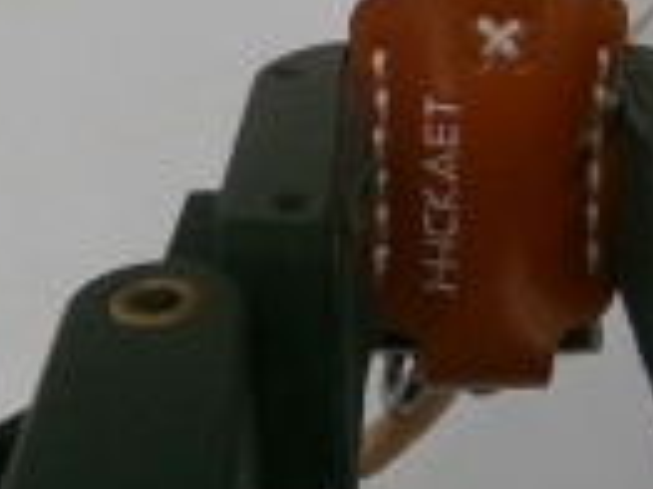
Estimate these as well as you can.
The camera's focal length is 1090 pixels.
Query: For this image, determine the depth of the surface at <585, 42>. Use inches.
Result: About 3.9 in.
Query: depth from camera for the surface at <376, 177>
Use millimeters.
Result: About 105 mm.
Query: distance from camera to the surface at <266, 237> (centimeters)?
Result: About 8.1 cm.
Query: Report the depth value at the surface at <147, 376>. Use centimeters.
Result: About 7.2 cm.
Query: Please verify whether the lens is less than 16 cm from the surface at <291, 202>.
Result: Yes.
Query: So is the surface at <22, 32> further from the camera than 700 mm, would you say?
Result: No.
